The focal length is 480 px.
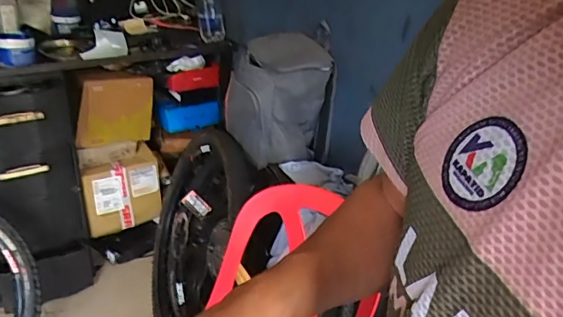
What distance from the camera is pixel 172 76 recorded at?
1748 mm

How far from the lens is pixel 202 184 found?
1.791 metres

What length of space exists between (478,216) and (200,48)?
1592 mm

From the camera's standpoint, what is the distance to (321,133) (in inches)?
57.72

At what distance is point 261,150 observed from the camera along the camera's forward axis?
136.6cm

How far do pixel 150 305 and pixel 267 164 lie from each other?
30.04 inches

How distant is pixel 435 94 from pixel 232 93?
1.131 metres

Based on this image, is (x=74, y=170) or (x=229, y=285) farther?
(x=74, y=170)

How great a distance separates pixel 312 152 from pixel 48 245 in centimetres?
97.7

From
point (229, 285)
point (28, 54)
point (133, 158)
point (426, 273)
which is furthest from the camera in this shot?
point (133, 158)

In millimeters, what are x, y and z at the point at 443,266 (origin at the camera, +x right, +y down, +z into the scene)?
(82, 55, 244)

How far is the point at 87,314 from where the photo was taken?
1652 millimetres

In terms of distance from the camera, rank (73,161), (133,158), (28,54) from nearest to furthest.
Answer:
(28,54), (73,161), (133,158)

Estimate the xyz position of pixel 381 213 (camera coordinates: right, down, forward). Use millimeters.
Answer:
(90, 50, 432)

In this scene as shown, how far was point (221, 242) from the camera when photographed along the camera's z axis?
1.450 metres

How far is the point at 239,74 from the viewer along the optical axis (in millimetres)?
1309

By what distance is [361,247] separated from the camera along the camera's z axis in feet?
1.338

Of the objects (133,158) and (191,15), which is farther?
(191,15)

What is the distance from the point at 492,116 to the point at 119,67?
1.567 m

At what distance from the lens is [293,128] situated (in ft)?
4.423

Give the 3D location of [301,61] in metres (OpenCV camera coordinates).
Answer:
(0.056, -0.269, 1.326)

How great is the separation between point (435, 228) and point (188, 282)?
61.74 inches

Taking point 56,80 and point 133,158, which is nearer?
point 56,80
